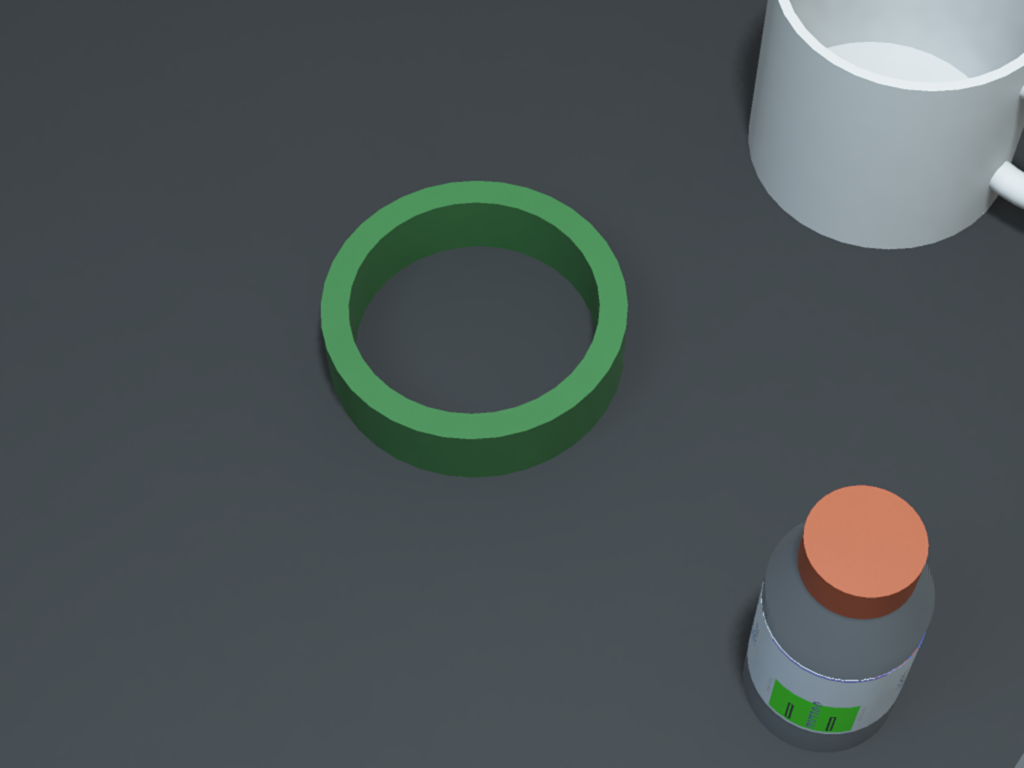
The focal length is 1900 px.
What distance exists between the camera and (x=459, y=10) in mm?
665

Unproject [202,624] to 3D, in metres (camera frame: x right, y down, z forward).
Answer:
(-0.089, 0.069, 0.548)

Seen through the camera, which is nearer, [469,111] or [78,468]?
[78,468]

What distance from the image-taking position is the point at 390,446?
0.570m

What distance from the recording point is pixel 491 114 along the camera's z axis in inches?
25.26

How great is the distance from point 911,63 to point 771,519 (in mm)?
180

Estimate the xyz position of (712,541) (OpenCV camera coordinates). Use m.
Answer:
(0.059, 0.046, 0.559)

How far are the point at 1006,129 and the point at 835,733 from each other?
0.633ft

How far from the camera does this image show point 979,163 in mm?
582

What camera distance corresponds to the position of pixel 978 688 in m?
0.535

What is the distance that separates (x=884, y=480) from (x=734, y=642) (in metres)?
0.071

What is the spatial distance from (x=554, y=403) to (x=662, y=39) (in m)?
0.165

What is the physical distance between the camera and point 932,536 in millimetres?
559

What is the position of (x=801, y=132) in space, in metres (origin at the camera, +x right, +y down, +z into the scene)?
(0.089, -0.077, 0.583)

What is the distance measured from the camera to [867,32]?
0.646 m

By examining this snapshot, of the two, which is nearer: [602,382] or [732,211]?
[602,382]

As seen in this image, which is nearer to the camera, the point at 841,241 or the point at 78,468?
the point at 78,468

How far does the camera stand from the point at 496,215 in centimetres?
59.8

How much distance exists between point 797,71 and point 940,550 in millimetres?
148

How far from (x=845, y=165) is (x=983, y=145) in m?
0.041

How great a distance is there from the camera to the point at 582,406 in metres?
0.561
